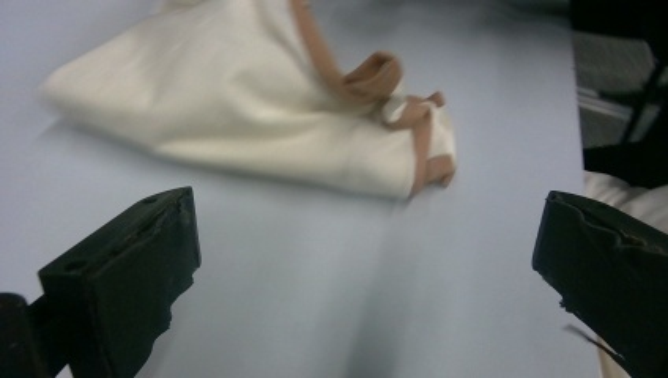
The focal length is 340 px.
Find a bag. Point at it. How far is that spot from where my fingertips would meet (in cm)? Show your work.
Where the fingertips would meet: pixel (364, 195), depth ≈ 11.2 cm
Bag: pixel (237, 111), depth ≈ 18.1 cm
Ahead = object depth - fingertip depth = 18.1 - 11.2 = 6.9 cm
Right of the fingertips ≈ -6.1 cm
Down from the fingertips ≈ -4.3 cm
Straight-line distance = sqrt(ahead^2 + right^2 + down^2) = sqrt(6.9^2 + (-6.1)^2 + (-4.3)^2) = 10.2 cm
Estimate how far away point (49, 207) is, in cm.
18.2
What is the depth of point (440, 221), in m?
0.19
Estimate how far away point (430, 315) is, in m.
0.16
